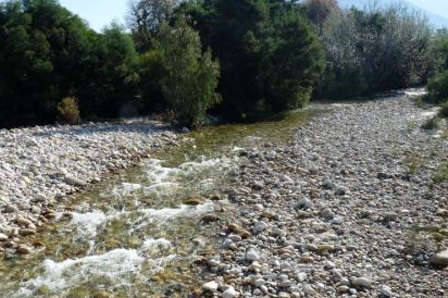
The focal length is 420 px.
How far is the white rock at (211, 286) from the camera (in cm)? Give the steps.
Opposite edges: (202, 286), (218, 286)
Real size ~ 21.3 cm
Size in pixels = 218 - 202 = 16 px
Distance = focal length * real size / size in pixels = 420 * 21.3 / 16 = 559.1 cm
